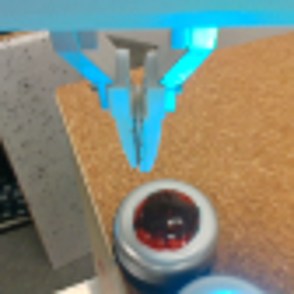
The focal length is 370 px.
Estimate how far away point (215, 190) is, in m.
0.293
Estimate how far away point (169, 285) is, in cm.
22.4
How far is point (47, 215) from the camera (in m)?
1.419
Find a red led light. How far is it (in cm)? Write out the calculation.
Location: (162, 225)
Edge pixels: (146, 200), (188, 242)
Apparent size = √((188 - 146)² + (242 - 200)²) = 59 px
Actual size ≈ 3.7 cm
Depth = focal length × actual size / apparent size = 370 × 3.7 / 59 = 23.2 cm
